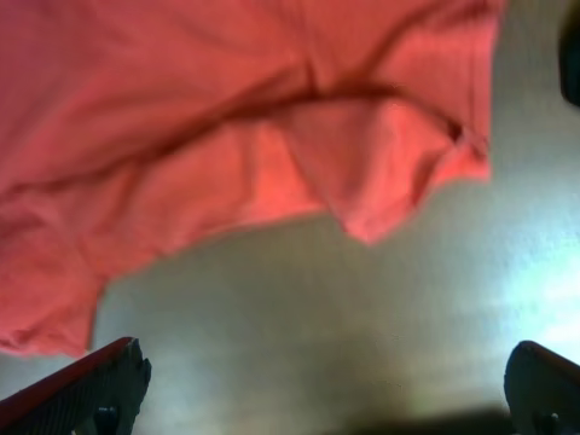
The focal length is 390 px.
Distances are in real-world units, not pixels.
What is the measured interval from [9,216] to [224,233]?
0.207 metres

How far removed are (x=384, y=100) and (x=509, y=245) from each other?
6.92 inches

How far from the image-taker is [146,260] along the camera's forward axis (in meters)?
0.400

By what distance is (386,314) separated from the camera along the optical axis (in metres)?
0.380

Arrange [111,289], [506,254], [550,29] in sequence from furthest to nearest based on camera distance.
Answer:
1. [111,289]
2. [506,254]
3. [550,29]

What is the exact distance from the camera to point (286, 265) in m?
0.381

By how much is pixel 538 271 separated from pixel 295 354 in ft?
0.824

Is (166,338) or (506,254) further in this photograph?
(166,338)

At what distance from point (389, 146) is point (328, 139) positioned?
2.04 inches

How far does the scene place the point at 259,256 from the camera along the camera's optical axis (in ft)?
1.255

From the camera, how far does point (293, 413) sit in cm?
42.9

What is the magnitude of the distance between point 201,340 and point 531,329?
333 mm

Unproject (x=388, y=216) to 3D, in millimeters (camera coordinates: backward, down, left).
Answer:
(-348, -1, -90)

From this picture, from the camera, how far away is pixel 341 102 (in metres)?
0.321

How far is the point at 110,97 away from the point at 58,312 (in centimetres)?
23.0

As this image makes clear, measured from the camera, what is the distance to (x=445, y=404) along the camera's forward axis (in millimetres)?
398

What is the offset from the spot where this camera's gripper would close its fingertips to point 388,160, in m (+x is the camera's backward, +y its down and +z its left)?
(-0.231, -0.083, -0.075)

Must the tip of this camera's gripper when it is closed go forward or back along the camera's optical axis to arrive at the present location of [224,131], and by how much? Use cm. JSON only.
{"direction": "forward", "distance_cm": 23.9}

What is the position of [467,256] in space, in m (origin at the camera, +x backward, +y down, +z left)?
(-0.351, 0.037, -0.165)

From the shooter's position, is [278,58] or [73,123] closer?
[278,58]

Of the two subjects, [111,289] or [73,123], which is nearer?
[73,123]

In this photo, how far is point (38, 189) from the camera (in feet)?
1.279

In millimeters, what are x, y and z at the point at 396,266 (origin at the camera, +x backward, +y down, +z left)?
(-364, 46, -102)

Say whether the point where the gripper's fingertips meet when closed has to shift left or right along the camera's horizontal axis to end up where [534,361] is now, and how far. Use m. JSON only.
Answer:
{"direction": "right", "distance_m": 0.044}

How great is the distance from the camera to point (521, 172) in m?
0.323

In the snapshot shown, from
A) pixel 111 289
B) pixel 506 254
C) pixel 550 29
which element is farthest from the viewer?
pixel 111 289

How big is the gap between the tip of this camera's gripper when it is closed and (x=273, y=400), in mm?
372
